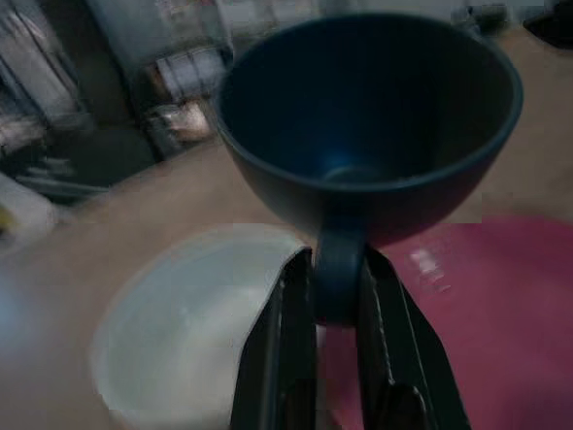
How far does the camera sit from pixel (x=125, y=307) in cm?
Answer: 27.4 cm
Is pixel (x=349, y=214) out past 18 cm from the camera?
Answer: No
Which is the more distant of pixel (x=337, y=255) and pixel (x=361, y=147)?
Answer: Pixel (x=361, y=147)
